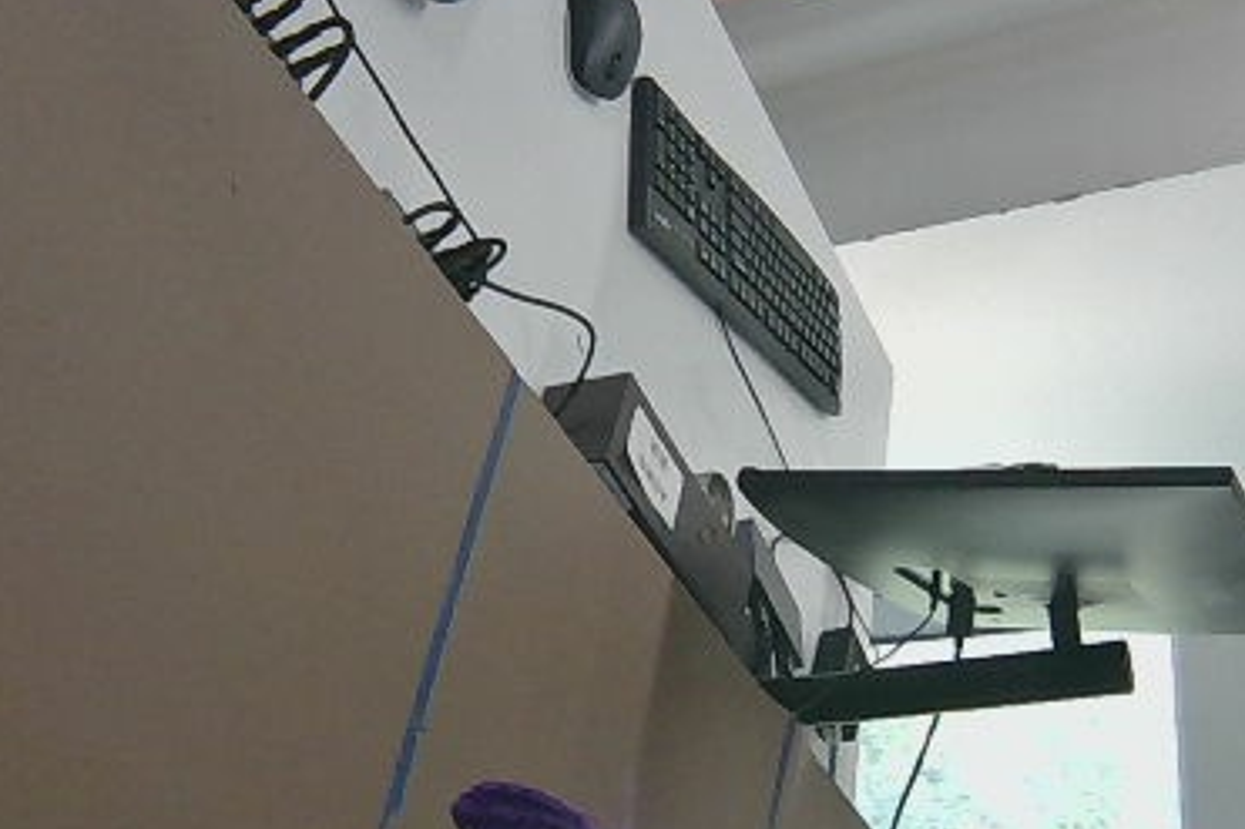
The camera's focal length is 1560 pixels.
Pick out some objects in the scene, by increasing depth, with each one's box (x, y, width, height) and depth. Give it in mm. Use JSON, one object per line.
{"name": "black power adapter box", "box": [544, 373, 258, 305], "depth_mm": 1195}
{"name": "black keyboard", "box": [628, 77, 214, 339], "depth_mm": 1331}

